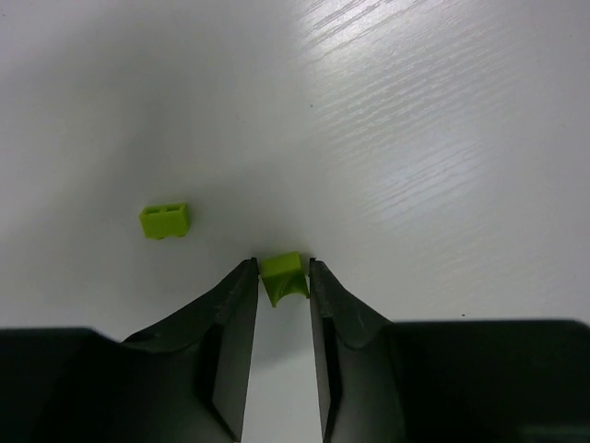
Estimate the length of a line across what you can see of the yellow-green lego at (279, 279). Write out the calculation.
Actual span ≈ 1.7 cm
Edges: (264, 284), (304, 273)
Span in pixels = √((304 − 264)² + (284 − 273)²) = 41 px
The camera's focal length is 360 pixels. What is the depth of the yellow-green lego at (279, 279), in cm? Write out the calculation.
Distance from the camera = focal length × actual span ÷ span in pixels = 360 × 1.7 ÷ 41 = 14.9 cm
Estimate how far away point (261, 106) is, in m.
0.12
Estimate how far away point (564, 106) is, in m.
0.13
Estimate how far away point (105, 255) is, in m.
0.14
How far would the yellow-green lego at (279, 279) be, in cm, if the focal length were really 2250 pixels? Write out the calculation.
Distance from the camera = focal length × actual span ÷ span in pixels = 2250 × 1.7 ÷ 41 = 93.3 cm
